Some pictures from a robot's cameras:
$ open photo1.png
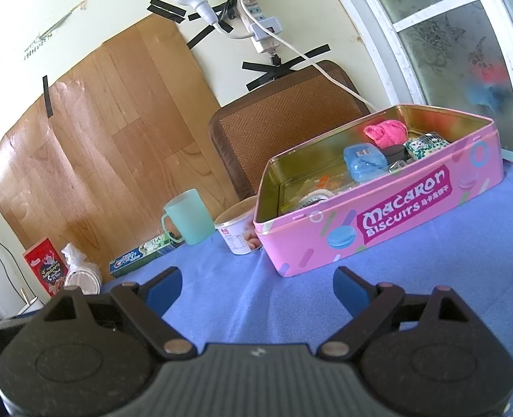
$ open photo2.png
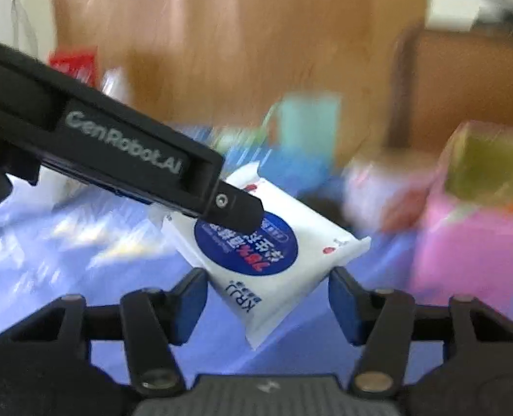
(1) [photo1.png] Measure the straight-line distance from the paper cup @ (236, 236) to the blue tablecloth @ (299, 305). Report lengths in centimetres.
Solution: As the crow flies, the paper cup @ (236, 236) to the blue tablecloth @ (299, 305) is 16.3cm.
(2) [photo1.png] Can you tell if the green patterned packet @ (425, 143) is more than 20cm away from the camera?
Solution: yep
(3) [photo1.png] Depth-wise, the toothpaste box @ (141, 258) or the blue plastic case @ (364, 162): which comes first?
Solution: In the comparison between the toothpaste box @ (141, 258) and the blue plastic case @ (364, 162), the closer to the camera is the blue plastic case.
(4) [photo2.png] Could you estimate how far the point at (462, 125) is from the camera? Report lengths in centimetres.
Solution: The camera's distance to the point at (462, 125) comes out to 46.3cm.
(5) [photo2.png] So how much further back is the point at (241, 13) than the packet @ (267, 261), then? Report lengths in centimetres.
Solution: Compared with the packet @ (267, 261), the point at (241, 13) is farther from the lens by 41.9cm.
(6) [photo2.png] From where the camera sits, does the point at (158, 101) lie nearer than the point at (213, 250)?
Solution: nope
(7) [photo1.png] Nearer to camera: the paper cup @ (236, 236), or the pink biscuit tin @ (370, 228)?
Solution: The paper cup @ (236, 236) and the pink biscuit tin @ (370, 228) differ in depth, and the closer of them is the pink biscuit tin.
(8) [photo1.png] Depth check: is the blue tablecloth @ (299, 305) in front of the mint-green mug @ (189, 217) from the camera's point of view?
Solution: yep
